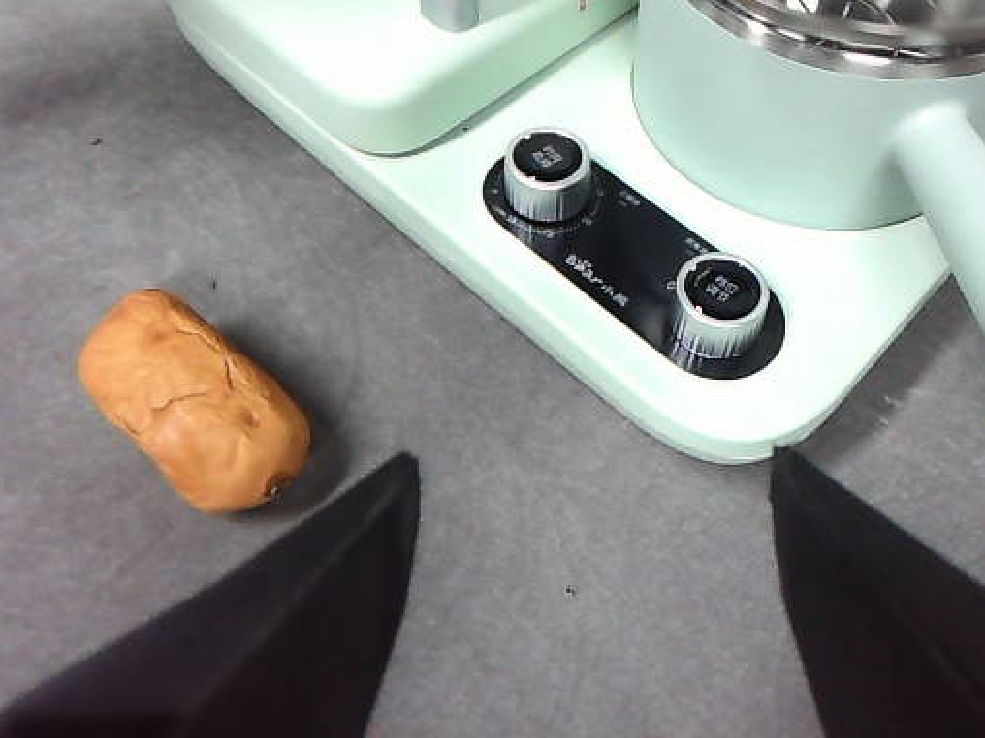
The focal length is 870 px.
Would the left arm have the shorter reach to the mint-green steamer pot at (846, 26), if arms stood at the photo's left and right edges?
No
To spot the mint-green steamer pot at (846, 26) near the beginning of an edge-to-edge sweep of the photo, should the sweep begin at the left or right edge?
Right
